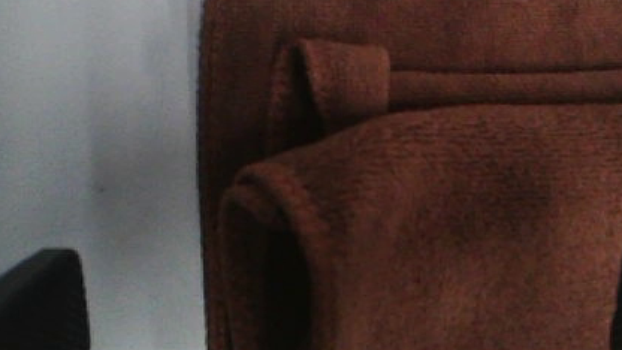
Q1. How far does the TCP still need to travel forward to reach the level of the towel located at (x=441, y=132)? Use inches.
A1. 1.5 in.

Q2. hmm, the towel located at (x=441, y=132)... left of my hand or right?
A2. Right, that's it.

